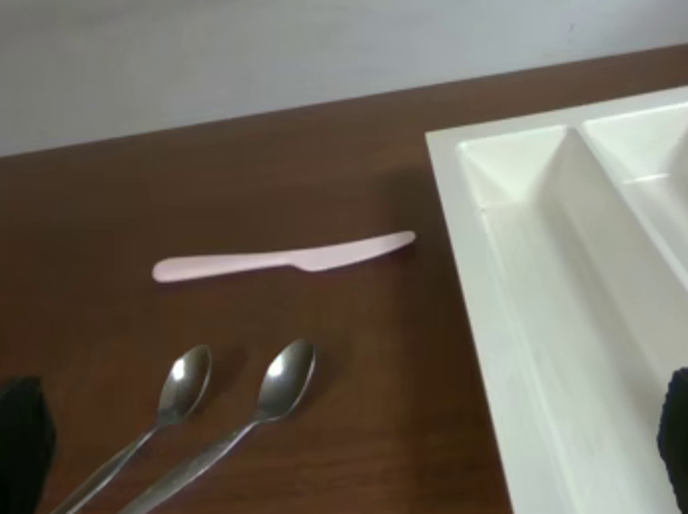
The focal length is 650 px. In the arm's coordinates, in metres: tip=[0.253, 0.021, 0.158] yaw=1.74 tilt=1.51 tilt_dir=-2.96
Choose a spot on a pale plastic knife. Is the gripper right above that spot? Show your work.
Pale plastic knife: pixel (326, 257)
Spot straight below the gripper: below the picture
Error right in the picture ≈ -0.052 m
Error up in the picture ≈ 0.267 m
Picture right, in the arm's axes = (cos(yaw), sin(yaw)) = (cos(1.74), sin(1.74)) = (-0.168, 0.986)
Picture up, in the arm's axes = (-sin(yaw), cos(yaw)) = (-0.986, -0.168)
Move = error right × picture right + error up × picture up = -0.052 × (-0.168, 0.986) + 0.267 × (-0.986, -0.168) = (-0.255, -0.096) m
New position = tip + move = (0.253, 0.021) + (-0.255, -0.096) = (-0.002, -0.075) m
Distance to move = √((-0.255)² + (-0.096)²) = 0.272 m
Lined up (within 0.02 m)? 0.272 ≥ 0.02, so no
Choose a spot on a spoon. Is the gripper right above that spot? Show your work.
Spoon: pixel (188, 375)
Spot straight below the gripper: below the picture
Error right in the picture ≈ -0.119 m
Error up in the picture ≈ 0.172 m
Picture right, in the arm's axes = (cos(yaw), sin(yaw)) = (cos(1.74), sin(1.74)) = (-0.168, 0.986)
Picture up, in the arm's axes = (-sin(yaw), cos(yaw)) = (-0.986, -0.168)
Move = error right × picture right + error up × picture up = -0.119 × (-0.168, 0.986) + 0.172 × (-0.986, -0.168) = (-0.150, -0.146) m
New position = tip + move = (0.253, 0.021) + (-0.150, -0.146) = (0.103, -0.125) m
Distance to move = √((-0.150)² + (-0.146)²) = 0.209 m
Lined up (within 0.02 m)? 0.209 ≥ 0.02, so no
